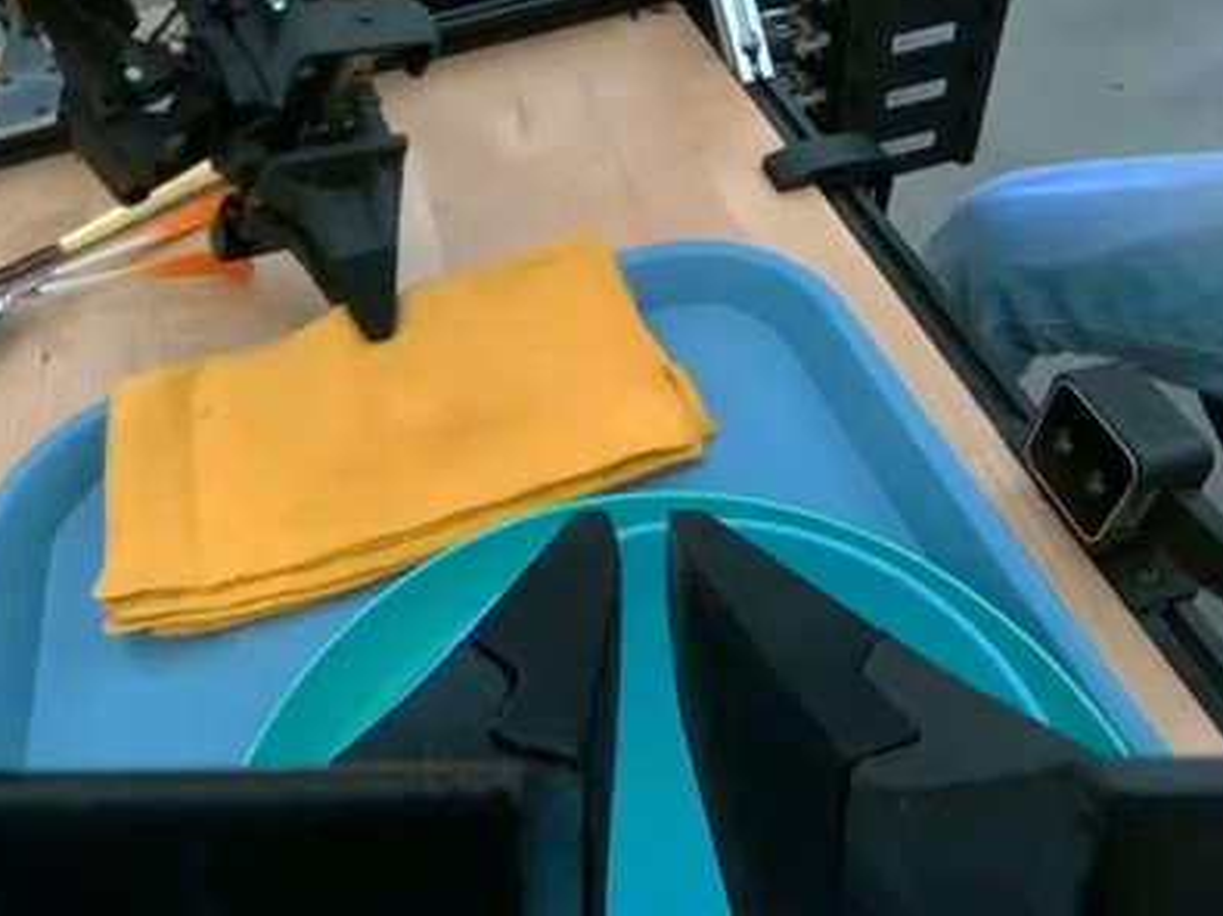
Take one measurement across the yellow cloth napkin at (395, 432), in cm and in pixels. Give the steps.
True size ≈ 22.9 cm
Edge pixels: (107, 527), (658, 346)
Size in pixels = √((658 − 107)² + (527 − 346)²) = 580 px
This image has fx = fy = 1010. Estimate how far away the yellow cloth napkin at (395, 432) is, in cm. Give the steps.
Distance = focal length × true size ÷ size in pixels = 1010 × 22.9 ÷ 580 = 39.9 cm
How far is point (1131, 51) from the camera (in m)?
1.896
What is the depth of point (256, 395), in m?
0.419
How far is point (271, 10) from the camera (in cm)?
36.1
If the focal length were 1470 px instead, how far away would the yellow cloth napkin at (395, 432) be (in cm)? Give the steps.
Distance = focal length × true size ÷ size in pixels = 1470 × 22.9 ÷ 580 = 58.0 cm
